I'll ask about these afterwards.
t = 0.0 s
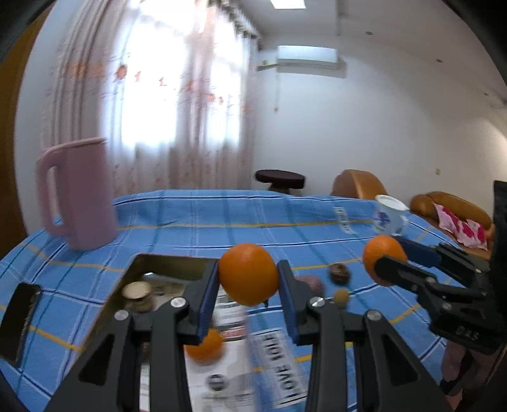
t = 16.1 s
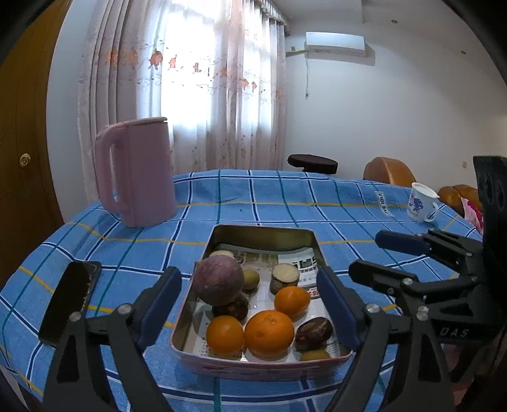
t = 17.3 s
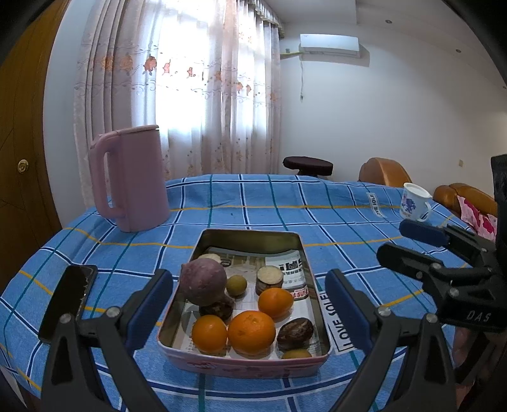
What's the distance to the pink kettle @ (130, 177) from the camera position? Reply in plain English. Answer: In camera coordinates, the pink kettle @ (130, 177) has a depth of 0.320 m.
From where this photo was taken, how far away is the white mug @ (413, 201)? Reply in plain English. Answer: Measured from the camera, the white mug @ (413, 201) is 0.406 m away.
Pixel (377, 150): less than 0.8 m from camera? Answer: no
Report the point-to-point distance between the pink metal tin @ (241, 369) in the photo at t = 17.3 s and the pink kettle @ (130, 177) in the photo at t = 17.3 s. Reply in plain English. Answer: The estimated distance from the pink kettle @ (130, 177) in the photo at t = 17.3 s to the pink metal tin @ (241, 369) in the photo at t = 17.3 s is 0.359 m.
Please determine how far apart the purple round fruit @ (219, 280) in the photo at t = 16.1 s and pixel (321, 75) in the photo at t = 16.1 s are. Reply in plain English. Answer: The direct distance between the purple round fruit @ (219, 280) in the photo at t = 16.1 s and pixel (321, 75) in the photo at t = 16.1 s works out to 2.855 m.
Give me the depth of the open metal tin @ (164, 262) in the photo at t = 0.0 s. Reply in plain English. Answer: Along the camera's viewing axis, the open metal tin @ (164, 262) in the photo at t = 0.0 s is 0.246 m out.
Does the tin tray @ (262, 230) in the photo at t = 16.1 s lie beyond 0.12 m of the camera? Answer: yes
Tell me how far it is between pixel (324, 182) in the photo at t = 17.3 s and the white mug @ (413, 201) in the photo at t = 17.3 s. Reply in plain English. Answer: A string stretched from pixel (324, 182) in the photo at t = 17.3 s to the white mug @ (413, 201) in the photo at t = 17.3 s would measure 0.290 m.
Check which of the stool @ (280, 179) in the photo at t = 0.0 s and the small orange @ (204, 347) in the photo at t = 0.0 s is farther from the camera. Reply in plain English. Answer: When the stool @ (280, 179) in the photo at t = 0.0 s and the small orange @ (204, 347) in the photo at t = 0.0 s are compared by camera distance, the farther is the stool.
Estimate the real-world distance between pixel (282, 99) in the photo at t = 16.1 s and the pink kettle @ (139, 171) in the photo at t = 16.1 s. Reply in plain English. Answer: A string stretched from pixel (282, 99) in the photo at t = 16.1 s to the pink kettle @ (139, 171) in the photo at t = 16.1 s would measure 2.410 m.
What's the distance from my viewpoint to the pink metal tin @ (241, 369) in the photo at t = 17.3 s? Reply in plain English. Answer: The camera is separated from the pink metal tin @ (241, 369) in the photo at t = 17.3 s by 0.124 m.
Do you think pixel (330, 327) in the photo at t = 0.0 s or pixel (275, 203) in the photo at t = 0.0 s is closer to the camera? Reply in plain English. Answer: In the depth comparison of pixel (330, 327) in the photo at t = 0.0 s and pixel (275, 203) in the photo at t = 0.0 s, the closer one is pixel (330, 327) in the photo at t = 0.0 s.
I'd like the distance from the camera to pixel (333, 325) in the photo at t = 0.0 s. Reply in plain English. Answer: The range from the camera to pixel (333, 325) in the photo at t = 0.0 s is 0.061 m.
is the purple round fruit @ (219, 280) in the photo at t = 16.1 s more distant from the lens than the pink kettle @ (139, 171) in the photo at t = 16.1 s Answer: no
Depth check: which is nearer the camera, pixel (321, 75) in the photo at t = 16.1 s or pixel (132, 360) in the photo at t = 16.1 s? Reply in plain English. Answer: Of pixel (321, 75) in the photo at t = 16.1 s and pixel (132, 360) in the photo at t = 16.1 s, nearest the camera position is pixel (132, 360) in the photo at t = 16.1 s.
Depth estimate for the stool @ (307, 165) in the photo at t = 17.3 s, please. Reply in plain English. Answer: The stool @ (307, 165) in the photo at t = 17.3 s sits 2.035 m from the camera.
